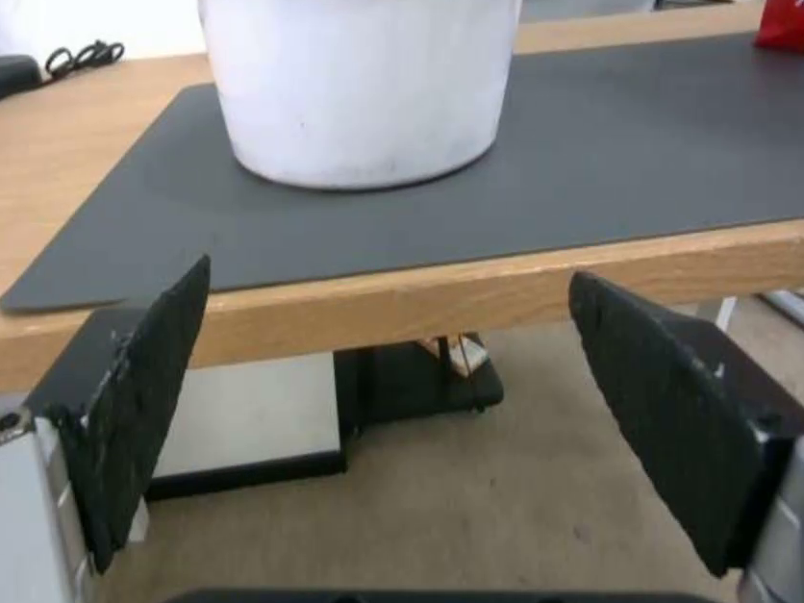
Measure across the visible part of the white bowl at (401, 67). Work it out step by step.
Physical size ≈ 17.7 cm
Edges: (216, 83), (510, 58)
Apparent size = √((510 − 216)² + (83 − 58)²) = 295 px
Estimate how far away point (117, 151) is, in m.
0.386
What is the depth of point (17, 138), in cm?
44.0
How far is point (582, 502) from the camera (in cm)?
104.9
